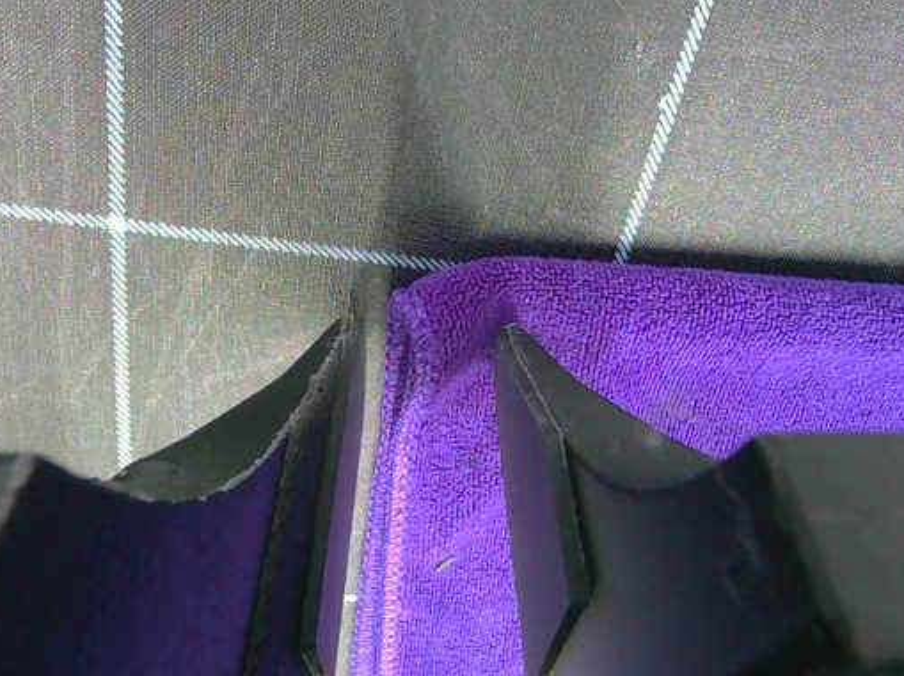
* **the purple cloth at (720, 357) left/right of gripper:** Right
